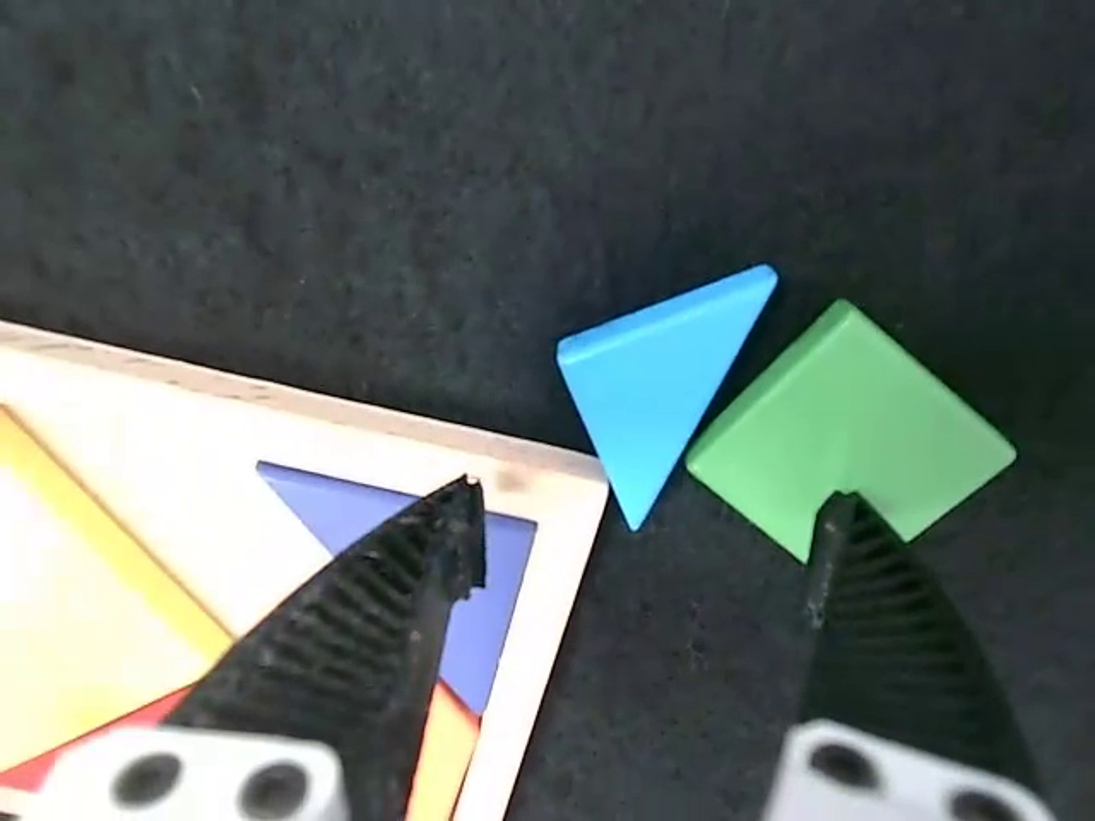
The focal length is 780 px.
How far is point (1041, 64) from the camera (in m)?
0.104
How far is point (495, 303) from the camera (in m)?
0.125
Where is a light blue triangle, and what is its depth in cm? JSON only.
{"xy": [659, 385], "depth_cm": 12.0}
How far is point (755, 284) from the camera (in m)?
0.113
